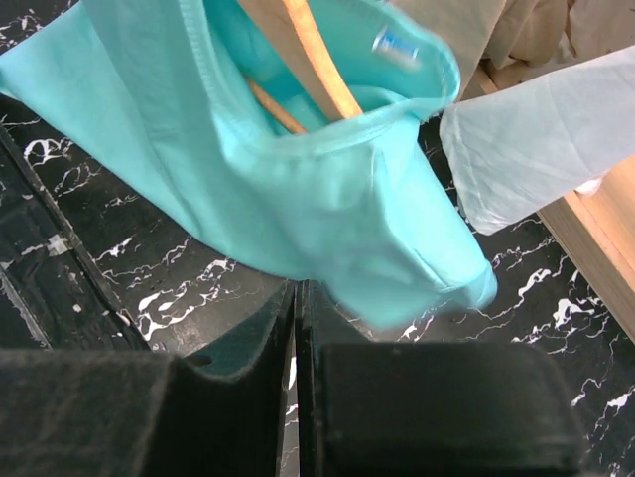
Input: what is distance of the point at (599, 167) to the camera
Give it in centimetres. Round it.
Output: Depth: 22 cm.
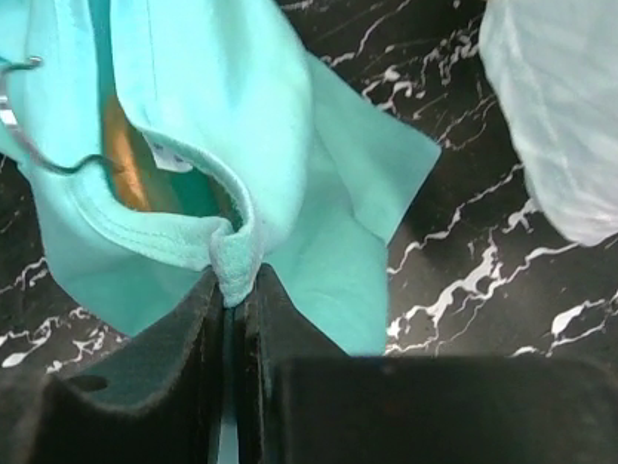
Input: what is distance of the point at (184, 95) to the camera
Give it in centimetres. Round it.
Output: Depth: 16 cm.
